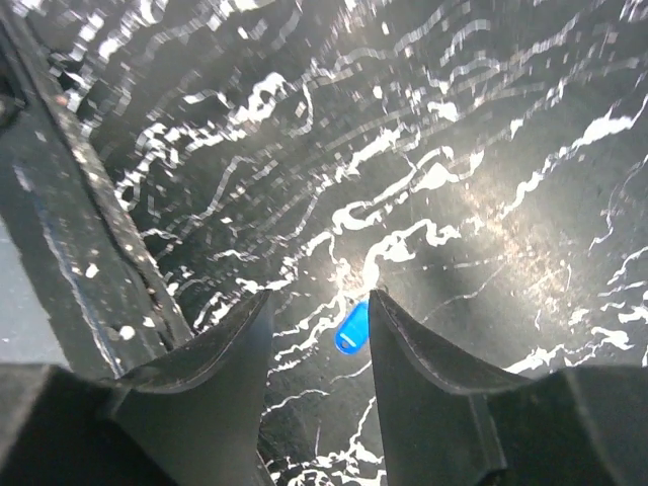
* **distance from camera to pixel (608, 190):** 256 millimetres
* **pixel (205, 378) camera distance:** 69 millimetres
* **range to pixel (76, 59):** 410 millimetres
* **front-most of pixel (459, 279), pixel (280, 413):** pixel (459, 279)
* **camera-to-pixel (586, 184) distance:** 260 millimetres
